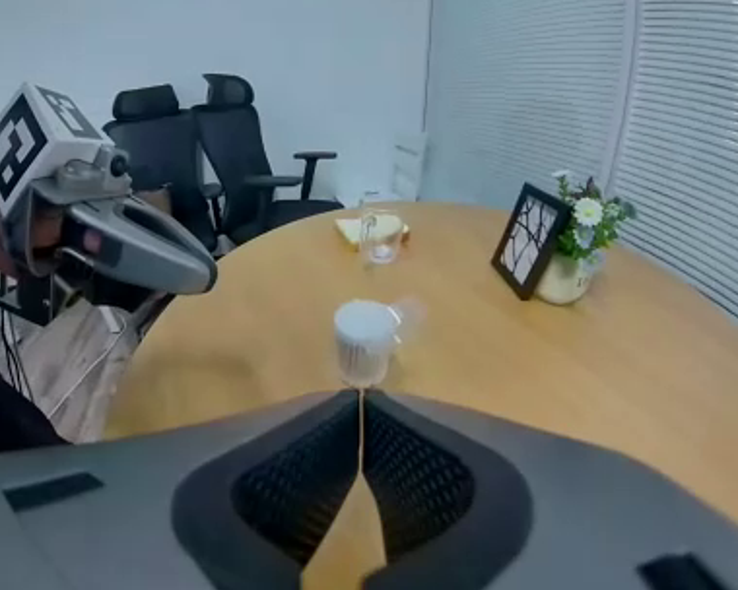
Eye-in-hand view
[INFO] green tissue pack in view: No.
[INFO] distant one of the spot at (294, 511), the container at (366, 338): The container at (366, 338).
